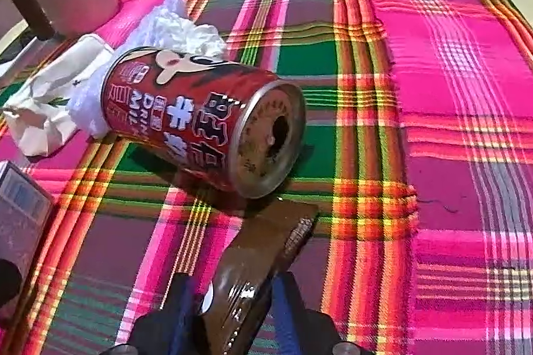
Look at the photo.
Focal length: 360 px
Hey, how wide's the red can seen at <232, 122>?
Approximately 4.4 cm.
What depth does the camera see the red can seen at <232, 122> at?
11.9 cm.
